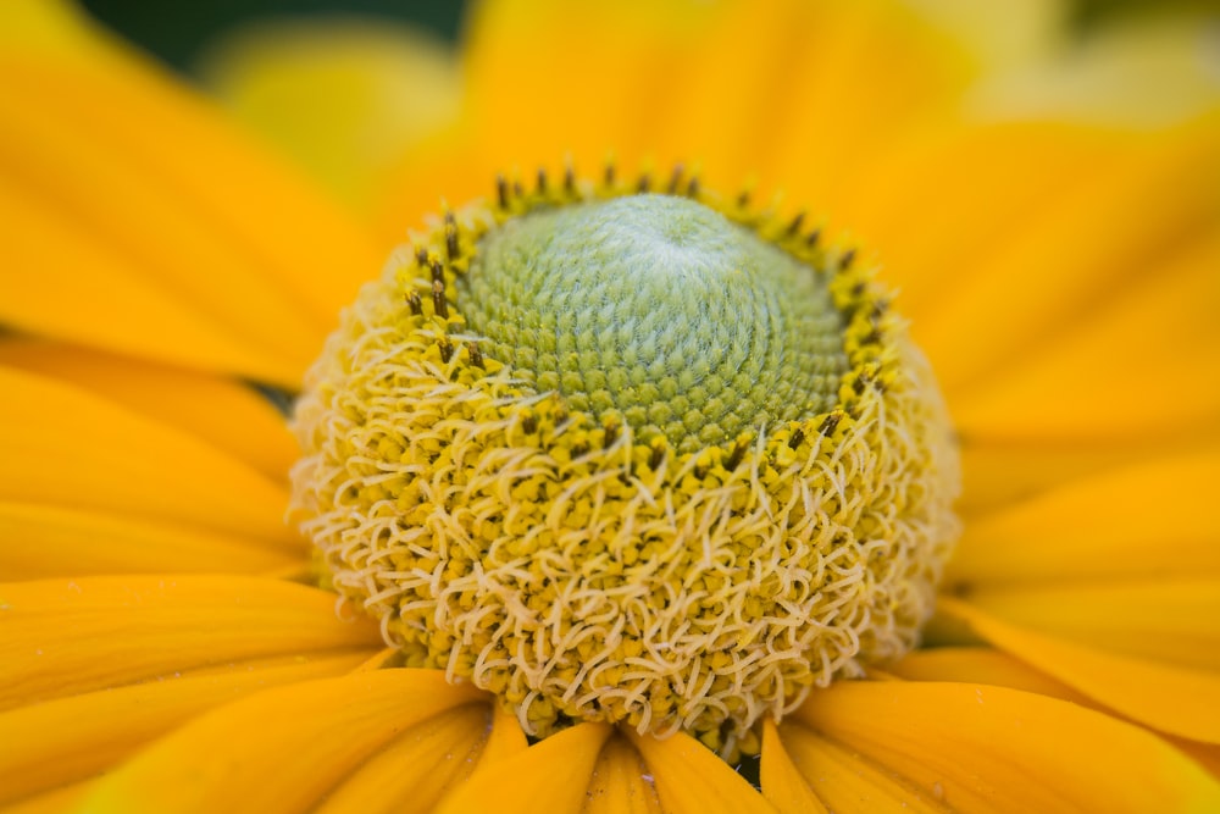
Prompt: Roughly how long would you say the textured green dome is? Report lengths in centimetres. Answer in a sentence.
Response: I'd say 1.3 cm.

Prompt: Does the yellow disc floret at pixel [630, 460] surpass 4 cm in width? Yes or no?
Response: no

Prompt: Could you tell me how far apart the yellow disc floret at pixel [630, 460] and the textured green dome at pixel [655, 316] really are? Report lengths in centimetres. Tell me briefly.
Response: Roughly 0.5 cm in a straight line.

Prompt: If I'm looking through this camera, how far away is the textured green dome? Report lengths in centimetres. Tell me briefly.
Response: Depth: 5.9 cm.

